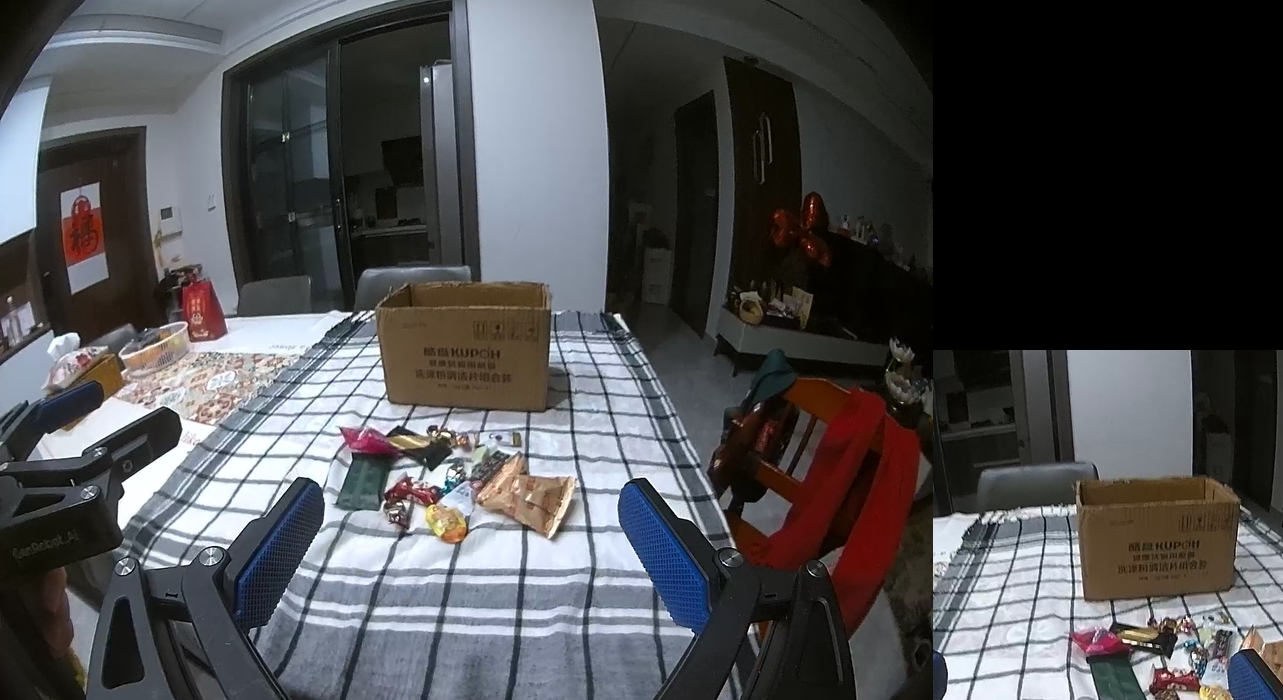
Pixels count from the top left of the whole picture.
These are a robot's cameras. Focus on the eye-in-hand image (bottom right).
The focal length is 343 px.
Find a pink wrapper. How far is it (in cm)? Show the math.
Position in the image: (1097, 641)
Endpoints: (1073, 643), (1121, 640)
Size in pixels = √((1121 − 1073)² + (643 − 640)²) = 48 px
Real size ≈ 5.6 cm
Distance from the camera = focal length × real size ÷ size in pixels = 343 × 5.6 ÷ 48 = 40.0 cm
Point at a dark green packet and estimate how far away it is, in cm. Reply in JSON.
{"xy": [1116, 684], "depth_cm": 35.5}
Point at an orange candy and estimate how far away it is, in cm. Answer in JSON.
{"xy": [1217, 699], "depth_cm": 30.9}
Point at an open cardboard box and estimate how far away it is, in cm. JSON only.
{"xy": [1158, 541], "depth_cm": 46.6}
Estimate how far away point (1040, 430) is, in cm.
170.9
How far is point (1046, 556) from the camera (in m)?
0.67
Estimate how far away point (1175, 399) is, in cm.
149.1
